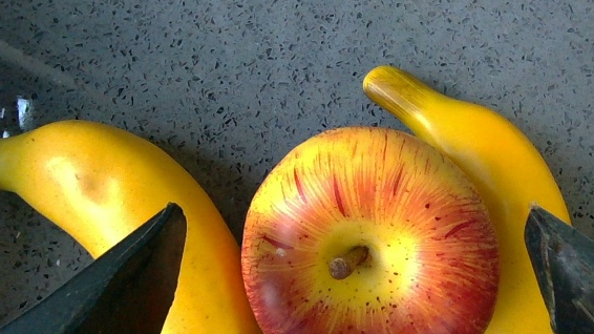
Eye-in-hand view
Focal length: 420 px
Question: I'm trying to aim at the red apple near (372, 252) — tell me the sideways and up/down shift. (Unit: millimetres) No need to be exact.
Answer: right by 7 mm / down by 13 mm

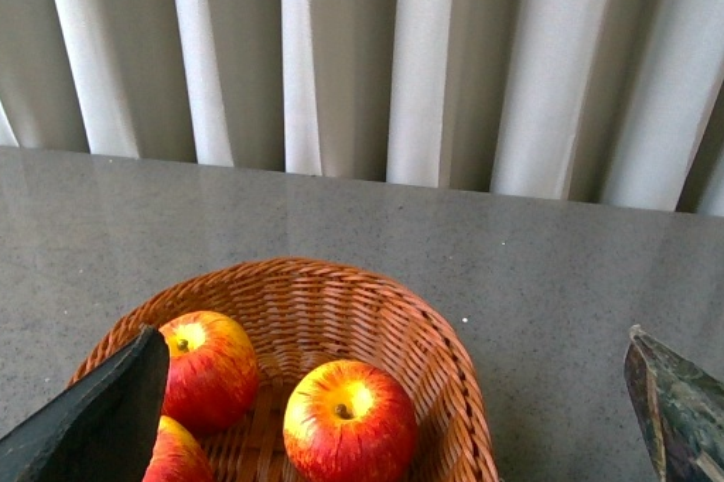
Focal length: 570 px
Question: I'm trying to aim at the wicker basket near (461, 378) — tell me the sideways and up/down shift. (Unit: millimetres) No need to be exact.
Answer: right by 61 mm / down by 166 mm

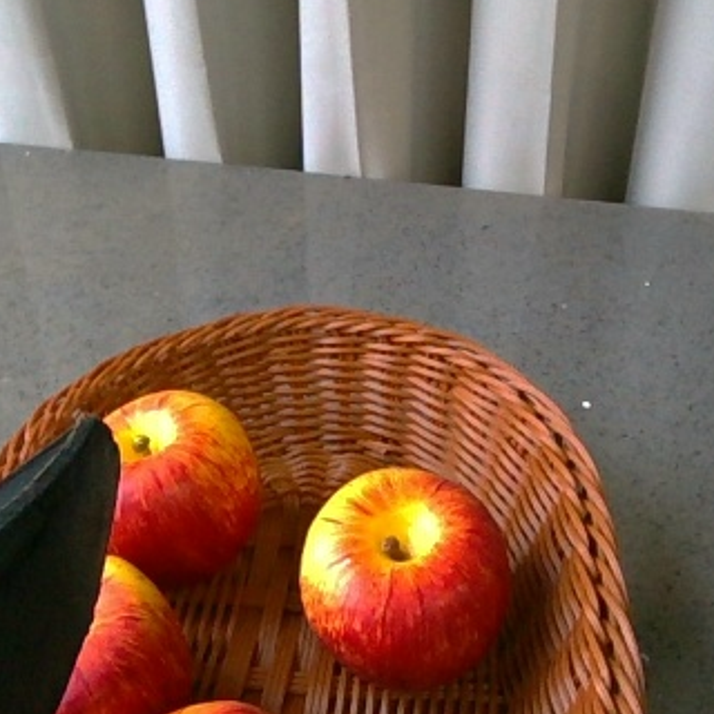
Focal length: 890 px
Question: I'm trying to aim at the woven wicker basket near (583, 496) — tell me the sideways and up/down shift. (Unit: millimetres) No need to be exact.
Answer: right by 62 mm / down by 166 mm

